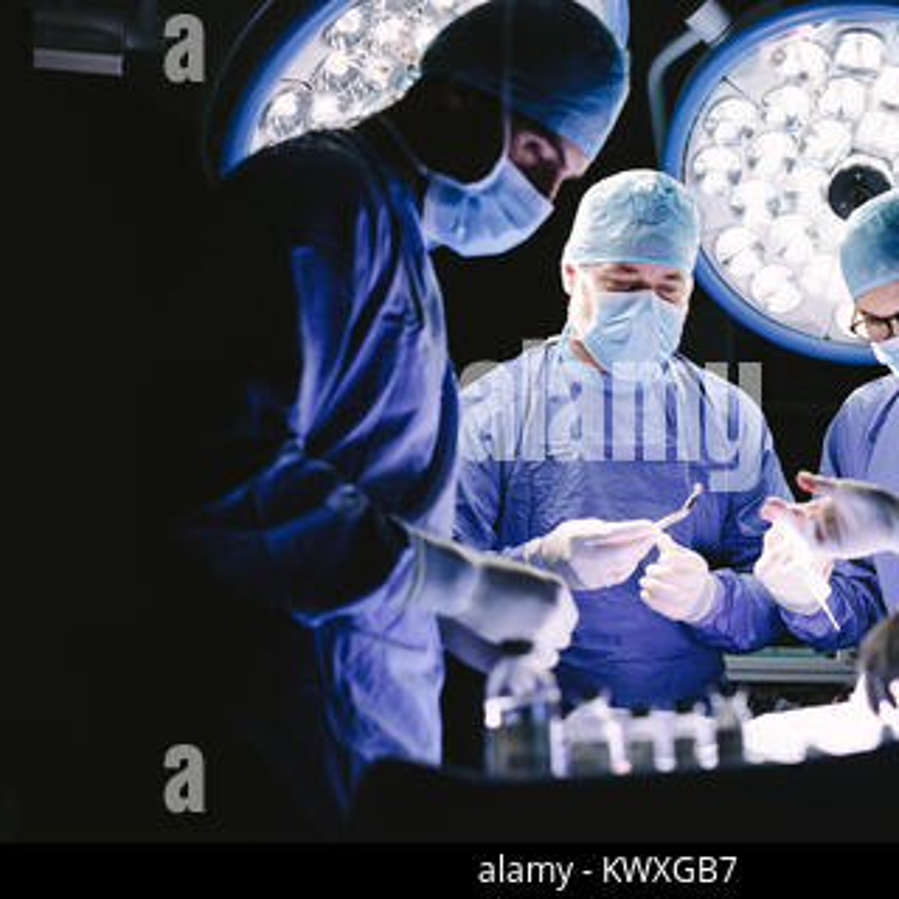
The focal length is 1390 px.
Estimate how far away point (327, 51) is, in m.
2.210
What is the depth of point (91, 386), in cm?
193.6
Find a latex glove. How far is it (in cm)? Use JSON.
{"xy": [872, 526], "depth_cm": 207.3}
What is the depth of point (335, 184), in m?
1.783
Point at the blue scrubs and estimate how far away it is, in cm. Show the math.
Position in the image: (316, 459)
Opposite edges: (304, 139), (338, 824)
Size in the image = √((338 − 304)² + (824 − 139)²) = 686 px
True size ≈ 85.4 cm
Distance from the camera = focal length × true size / size in the image = 1390 × 85.4 / 686 = 173.0 cm
